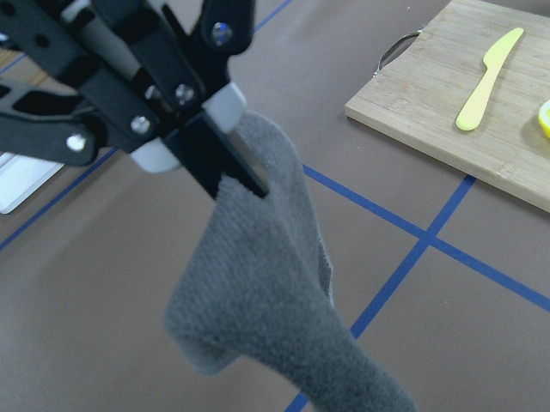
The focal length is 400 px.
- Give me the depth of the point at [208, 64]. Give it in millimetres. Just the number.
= 115
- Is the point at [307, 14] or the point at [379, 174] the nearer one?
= point at [379, 174]
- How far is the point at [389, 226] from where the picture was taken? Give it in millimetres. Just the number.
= 384
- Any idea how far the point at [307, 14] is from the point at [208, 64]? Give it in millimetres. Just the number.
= 563
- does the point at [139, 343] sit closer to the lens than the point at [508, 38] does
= yep
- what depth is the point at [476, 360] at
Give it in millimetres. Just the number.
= 305
